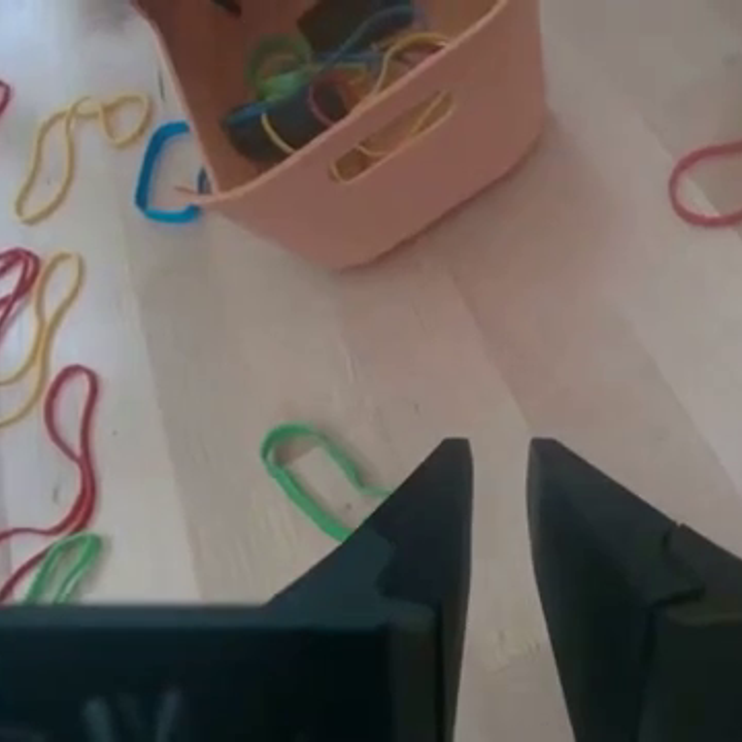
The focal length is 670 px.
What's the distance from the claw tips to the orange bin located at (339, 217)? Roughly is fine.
Around 16 cm

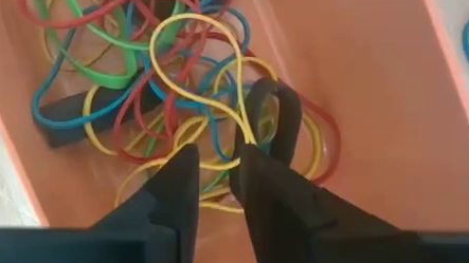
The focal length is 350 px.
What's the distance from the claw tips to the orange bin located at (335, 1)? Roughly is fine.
Around 8 cm

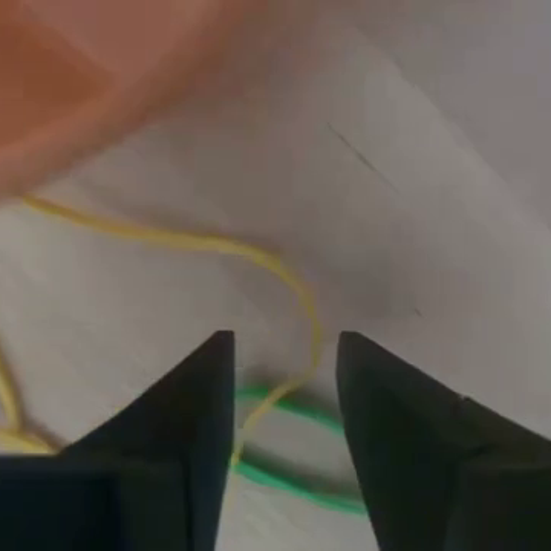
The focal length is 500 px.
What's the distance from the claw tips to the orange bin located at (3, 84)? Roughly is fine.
Around 8 cm

